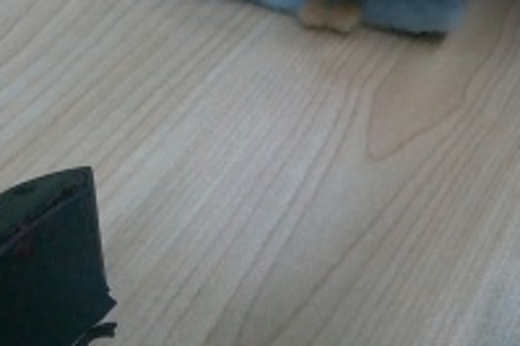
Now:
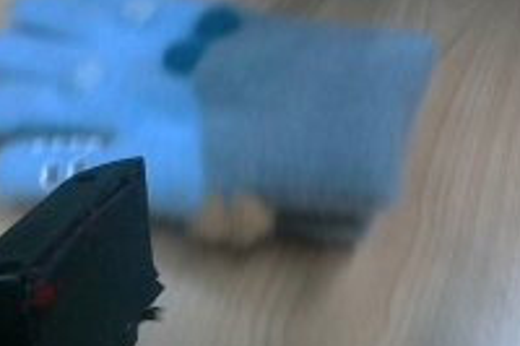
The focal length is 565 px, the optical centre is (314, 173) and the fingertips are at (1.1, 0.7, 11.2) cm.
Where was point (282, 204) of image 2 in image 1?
out of view
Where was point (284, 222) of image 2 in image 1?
out of view
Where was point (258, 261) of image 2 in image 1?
[357, 43]
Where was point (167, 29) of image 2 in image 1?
out of view
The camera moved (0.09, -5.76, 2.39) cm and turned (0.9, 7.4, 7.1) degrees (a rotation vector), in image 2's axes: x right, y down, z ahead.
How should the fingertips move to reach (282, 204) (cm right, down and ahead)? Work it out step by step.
Match in image 1: out of view, so can't triangulate
Estimated depth ≈ 12.9 cm
Right of the camera = (x - centre x) * depth / focal length = (282 - 314) * 12.9 / 565 = -0.7 cm
Down from the camera = (y - centre y) * depth / focal length = (204 - 173) * 12.9 / 565 = 0.7 cm
Offset = (right, down, depth) - fingertips = (-0.7, 0.7, 12.9) - (1.1, 0.7, 11.2) = (-1.8, 0.0, 1.7) cm
Is that point where the fingertips would close? no
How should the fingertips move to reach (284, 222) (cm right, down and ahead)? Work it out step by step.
Match in image 1: out of view, so can't triangulate
Estimated depth ≈ 13.4 cm
Right of the camera = (x - centre x) * depth / focal length = (284 - 314) * 13.4 / 565 = -0.7 cm
Down from the camera = (y - centre y) * depth / focal length = (222 - 173) * 13.4 / 565 = 1.2 cm
Offset = (right, down, depth) - fingertips = (-0.7, 1.2, 13.4) - (1.1, 0.7, 11.2) = (-1.8, 0.5, 2.2) cm
Is that point where the fingertips would close? no
